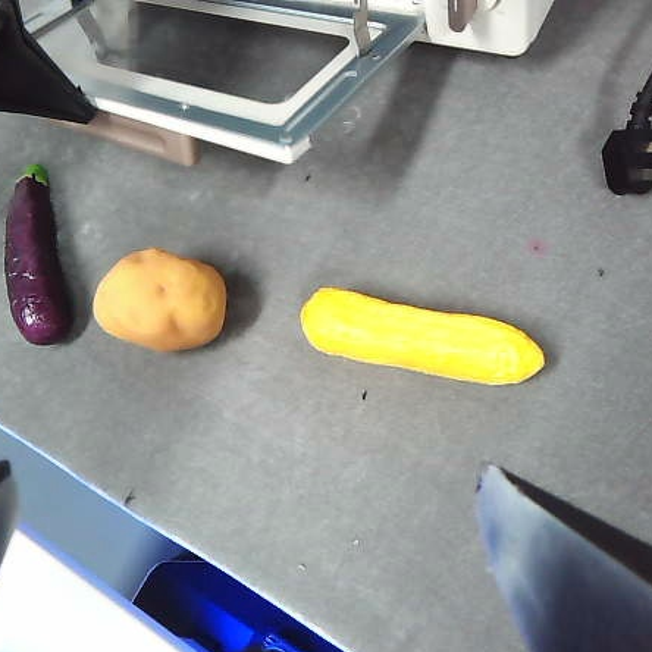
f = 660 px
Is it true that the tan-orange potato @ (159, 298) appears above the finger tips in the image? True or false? true
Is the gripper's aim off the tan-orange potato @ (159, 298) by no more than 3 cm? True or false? false
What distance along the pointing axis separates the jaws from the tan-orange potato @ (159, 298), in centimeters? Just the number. 27.0
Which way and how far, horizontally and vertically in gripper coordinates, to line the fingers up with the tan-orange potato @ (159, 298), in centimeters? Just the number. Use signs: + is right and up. [-5.4, -4.4]
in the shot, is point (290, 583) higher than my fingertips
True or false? false
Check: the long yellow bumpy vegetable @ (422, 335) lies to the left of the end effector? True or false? false
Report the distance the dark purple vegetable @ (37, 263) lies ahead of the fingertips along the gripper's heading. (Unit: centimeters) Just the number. 34.9
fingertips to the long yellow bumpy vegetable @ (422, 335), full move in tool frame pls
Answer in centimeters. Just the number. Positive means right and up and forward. [9.4, -4.9, 22.0]
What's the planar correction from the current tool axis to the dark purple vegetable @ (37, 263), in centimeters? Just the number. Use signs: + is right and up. [-15.1, -4.1]
